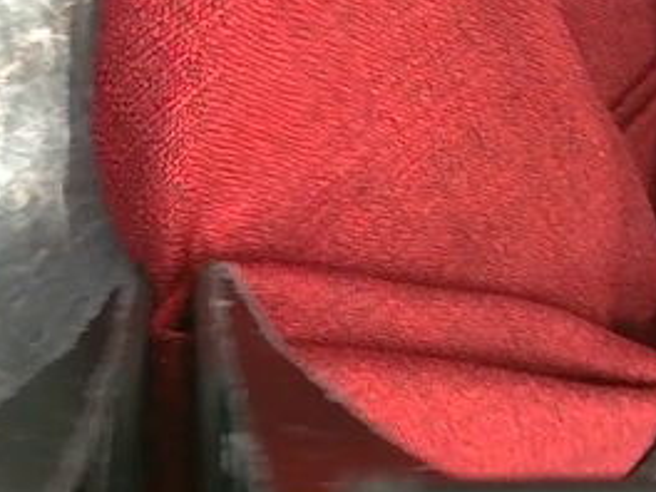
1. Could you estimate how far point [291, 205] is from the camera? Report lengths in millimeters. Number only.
157
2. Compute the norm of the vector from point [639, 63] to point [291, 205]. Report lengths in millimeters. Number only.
108
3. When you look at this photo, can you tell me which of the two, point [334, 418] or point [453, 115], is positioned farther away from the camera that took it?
point [453, 115]
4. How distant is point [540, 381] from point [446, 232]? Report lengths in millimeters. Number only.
35
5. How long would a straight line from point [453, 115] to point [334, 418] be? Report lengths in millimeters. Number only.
99
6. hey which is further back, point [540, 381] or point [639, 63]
point [639, 63]
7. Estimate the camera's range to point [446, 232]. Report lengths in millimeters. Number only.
183
